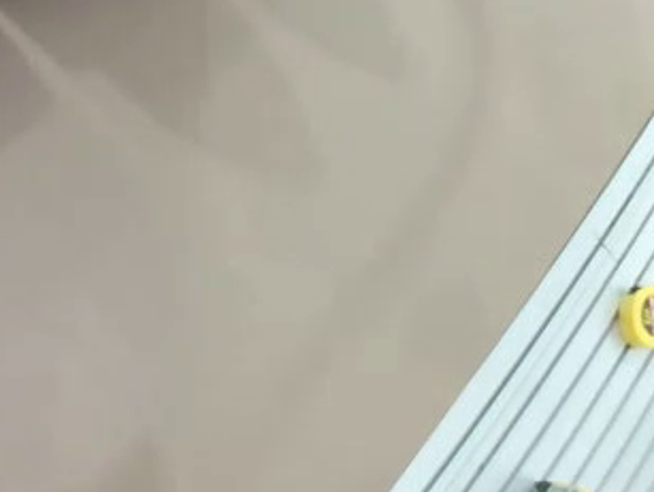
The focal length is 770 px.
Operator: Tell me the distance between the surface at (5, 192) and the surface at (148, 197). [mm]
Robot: 73
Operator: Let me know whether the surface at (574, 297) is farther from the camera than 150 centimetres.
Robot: nope
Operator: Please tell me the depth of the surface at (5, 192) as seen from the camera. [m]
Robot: 0.358
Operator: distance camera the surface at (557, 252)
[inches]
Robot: 19.7
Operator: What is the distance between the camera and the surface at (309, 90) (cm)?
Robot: 43.8
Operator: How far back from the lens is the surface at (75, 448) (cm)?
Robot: 35.3
